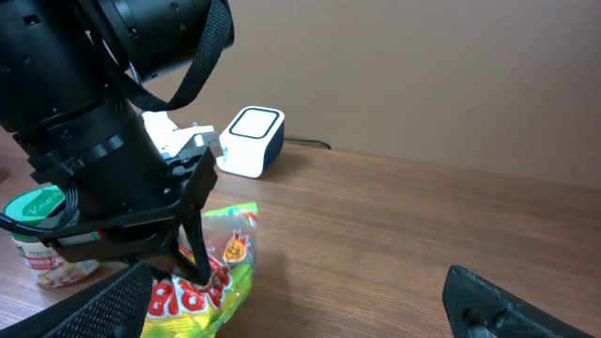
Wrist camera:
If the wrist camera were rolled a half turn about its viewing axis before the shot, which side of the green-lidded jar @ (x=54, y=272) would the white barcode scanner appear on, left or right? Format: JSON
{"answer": "left"}
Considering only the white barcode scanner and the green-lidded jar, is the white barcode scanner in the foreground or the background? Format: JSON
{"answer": "the background"}
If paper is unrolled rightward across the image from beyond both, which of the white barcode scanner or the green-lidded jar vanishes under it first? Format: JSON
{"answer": "the green-lidded jar"}
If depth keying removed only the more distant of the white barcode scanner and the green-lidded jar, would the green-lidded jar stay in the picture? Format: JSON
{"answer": "yes"}
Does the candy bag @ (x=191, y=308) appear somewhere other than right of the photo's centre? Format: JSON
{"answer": "yes"}
